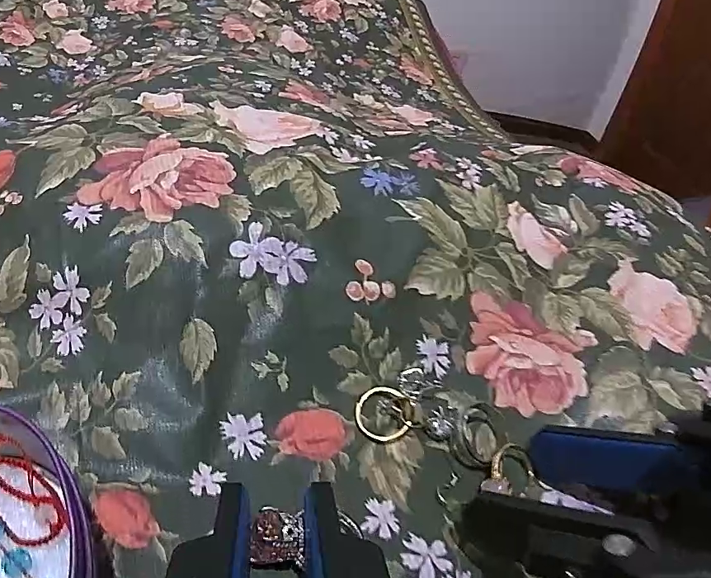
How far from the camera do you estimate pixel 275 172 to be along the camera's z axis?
204mm

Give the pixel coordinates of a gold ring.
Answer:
(380, 415)

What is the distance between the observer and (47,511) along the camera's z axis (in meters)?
0.092

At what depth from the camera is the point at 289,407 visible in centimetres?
15.6

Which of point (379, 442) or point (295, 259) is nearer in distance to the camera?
point (379, 442)

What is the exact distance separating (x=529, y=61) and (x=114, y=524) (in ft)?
6.979

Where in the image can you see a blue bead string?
(14, 548)

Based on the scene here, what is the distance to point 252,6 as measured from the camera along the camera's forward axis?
1.911ft

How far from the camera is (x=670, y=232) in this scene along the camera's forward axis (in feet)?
0.778

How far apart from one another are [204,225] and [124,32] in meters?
0.484

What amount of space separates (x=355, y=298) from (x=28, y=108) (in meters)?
0.401

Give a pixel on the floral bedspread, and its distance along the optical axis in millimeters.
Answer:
(195, 238), 167 millimeters

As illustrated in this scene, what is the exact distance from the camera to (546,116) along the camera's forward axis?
6.805 ft

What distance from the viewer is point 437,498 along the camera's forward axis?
0.476 ft

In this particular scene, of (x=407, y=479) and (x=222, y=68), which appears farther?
(x=222, y=68)

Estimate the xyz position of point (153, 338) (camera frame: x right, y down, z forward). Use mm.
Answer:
(-63, 15, 151)

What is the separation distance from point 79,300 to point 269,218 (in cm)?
7.3

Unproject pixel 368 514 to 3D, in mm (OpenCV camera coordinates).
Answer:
(5, 64, 136)

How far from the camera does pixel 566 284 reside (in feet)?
0.722

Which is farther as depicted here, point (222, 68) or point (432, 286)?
point (222, 68)

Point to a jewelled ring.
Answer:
(280, 536)
